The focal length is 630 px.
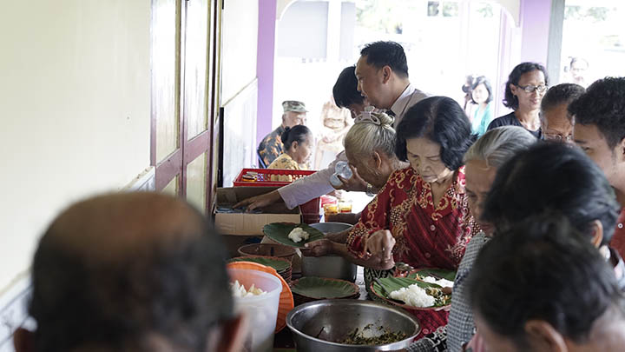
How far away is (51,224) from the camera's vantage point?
0.45 metres

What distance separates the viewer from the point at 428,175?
2105 millimetres

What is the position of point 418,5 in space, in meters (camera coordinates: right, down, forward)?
(1.94, -3.10, 11.45)

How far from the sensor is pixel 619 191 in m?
1.71

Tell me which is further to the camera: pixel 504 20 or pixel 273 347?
pixel 504 20

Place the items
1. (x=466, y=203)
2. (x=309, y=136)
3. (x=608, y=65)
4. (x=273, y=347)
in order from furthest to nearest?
(x=608, y=65) > (x=309, y=136) > (x=466, y=203) > (x=273, y=347)

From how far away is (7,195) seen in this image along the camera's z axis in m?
0.89

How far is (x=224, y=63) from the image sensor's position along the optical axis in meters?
4.17

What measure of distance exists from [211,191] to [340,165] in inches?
39.4

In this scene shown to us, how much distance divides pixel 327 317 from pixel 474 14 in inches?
413

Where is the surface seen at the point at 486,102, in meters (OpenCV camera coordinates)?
(2.27, -0.95, 8.20)

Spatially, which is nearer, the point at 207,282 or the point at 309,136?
the point at 207,282

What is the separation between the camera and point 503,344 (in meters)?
0.74

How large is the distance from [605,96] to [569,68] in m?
8.00

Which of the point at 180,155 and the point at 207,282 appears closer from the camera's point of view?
the point at 207,282

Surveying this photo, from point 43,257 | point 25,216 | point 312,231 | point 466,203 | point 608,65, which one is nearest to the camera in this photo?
point 43,257

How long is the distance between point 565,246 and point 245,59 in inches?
221

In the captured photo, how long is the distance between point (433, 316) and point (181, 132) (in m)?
1.26

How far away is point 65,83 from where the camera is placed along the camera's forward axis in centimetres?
111

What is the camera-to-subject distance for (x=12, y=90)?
2.90 ft

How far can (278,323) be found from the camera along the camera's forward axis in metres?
1.79

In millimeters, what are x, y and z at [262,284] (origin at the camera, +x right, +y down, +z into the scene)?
(-129, 281, 1626)

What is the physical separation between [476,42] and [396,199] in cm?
965
